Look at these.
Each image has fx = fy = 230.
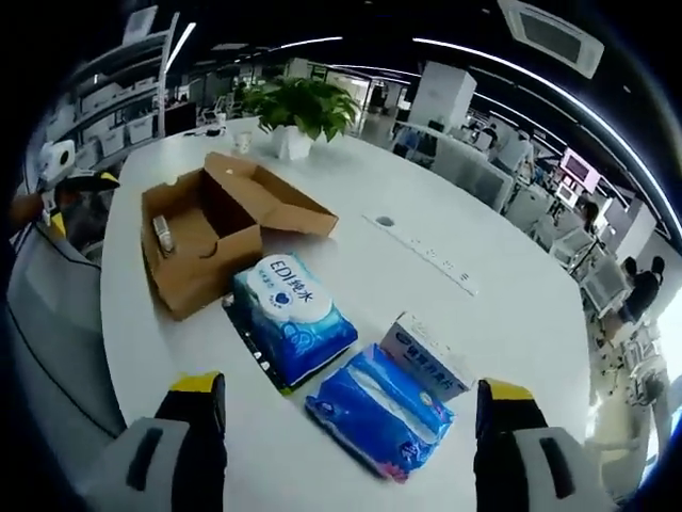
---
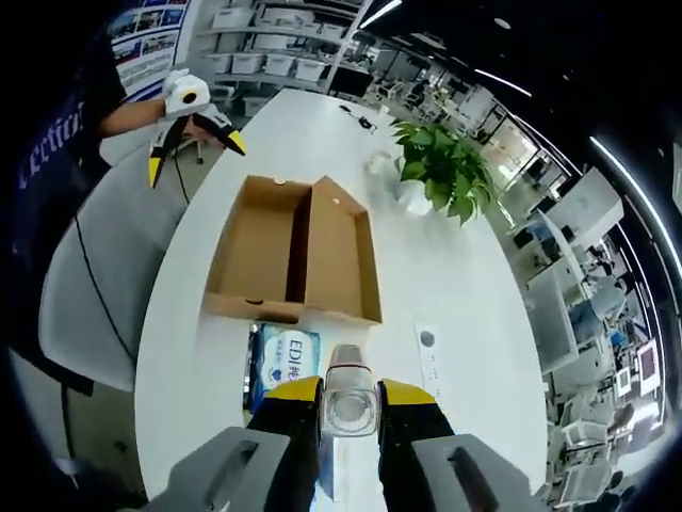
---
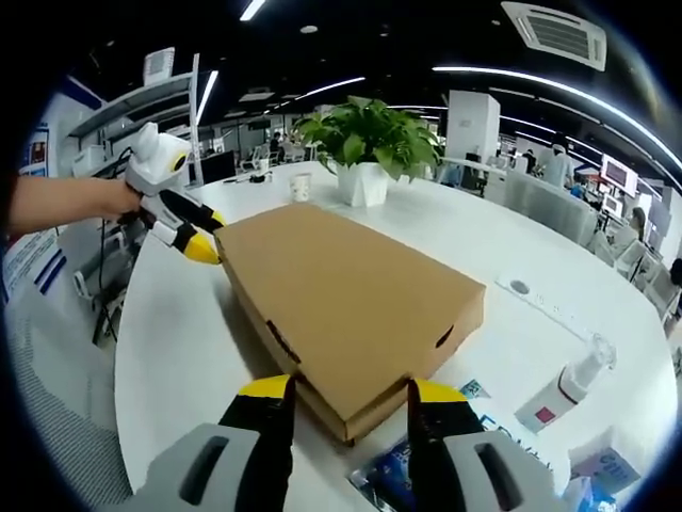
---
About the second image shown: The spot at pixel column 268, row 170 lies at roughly 58.1 centimeters from the camera.
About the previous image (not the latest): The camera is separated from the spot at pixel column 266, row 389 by 26.4 centimeters.
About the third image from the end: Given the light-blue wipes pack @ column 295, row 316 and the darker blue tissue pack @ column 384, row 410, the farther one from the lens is the light-blue wipes pack.
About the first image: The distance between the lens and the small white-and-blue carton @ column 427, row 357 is 22.4 centimeters.
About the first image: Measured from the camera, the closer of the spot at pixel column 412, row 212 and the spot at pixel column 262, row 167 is the spot at pixel column 262, row 167.
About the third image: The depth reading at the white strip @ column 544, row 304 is 27.4 centimeters.
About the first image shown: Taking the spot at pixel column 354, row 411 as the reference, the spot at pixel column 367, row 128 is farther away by 481.5 centimeters.
